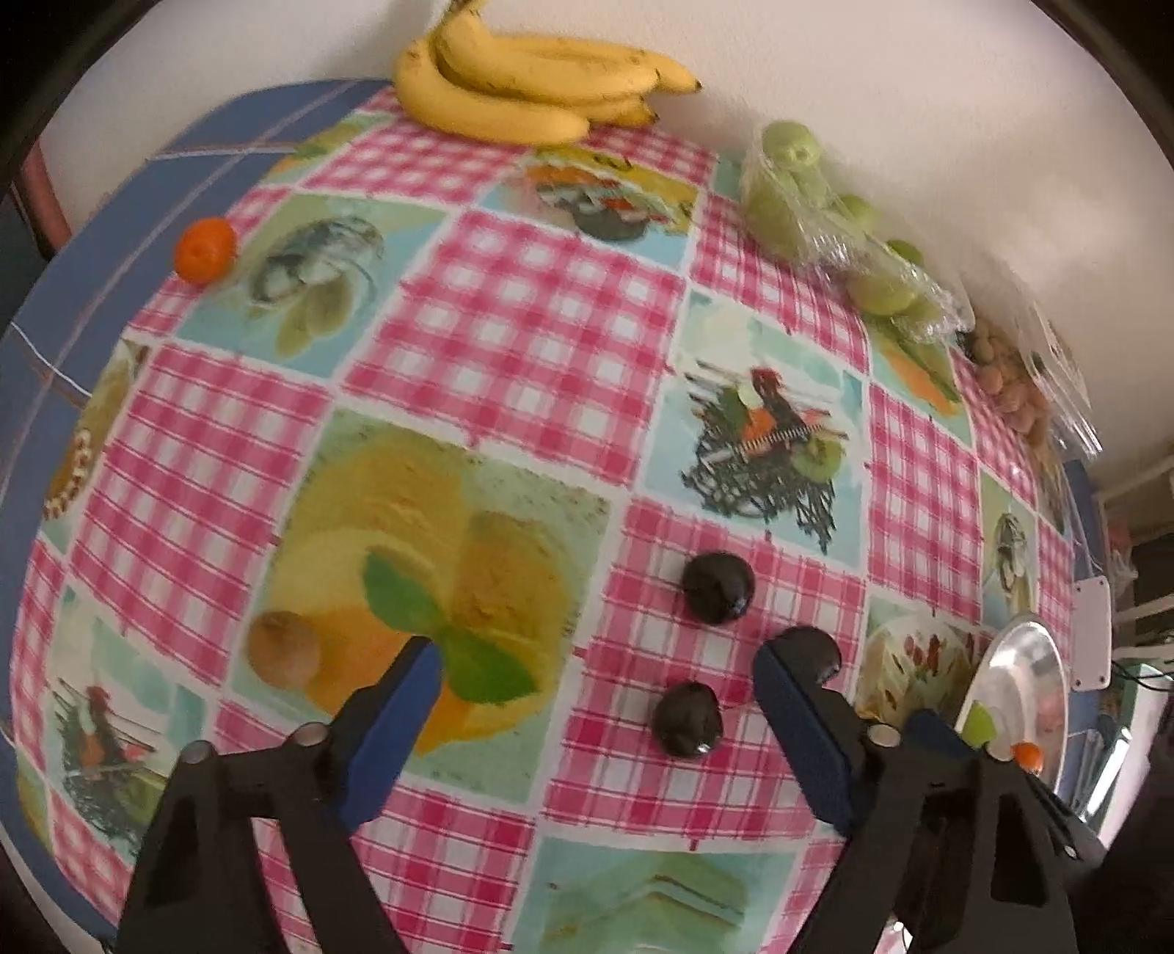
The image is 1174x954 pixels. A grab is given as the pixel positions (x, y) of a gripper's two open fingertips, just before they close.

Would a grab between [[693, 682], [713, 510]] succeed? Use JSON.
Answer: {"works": false, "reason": "blocked"}

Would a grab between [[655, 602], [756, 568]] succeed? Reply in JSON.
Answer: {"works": true}

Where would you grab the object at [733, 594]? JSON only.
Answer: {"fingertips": [[693, 524], [727, 653]]}

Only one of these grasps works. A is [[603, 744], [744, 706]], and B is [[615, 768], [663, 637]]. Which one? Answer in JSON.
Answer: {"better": "A", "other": "slips"}

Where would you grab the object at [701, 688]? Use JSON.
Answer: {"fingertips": [[652, 779], [702, 653]]}

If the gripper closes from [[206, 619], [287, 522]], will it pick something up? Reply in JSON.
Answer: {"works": false, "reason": "misses"}

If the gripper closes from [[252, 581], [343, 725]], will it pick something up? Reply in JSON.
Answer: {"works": true}

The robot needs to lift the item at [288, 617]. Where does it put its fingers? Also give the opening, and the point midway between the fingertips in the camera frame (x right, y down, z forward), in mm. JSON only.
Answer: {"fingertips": [[290, 582], [302, 721]], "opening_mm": 47, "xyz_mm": [-99, 44, 119]}

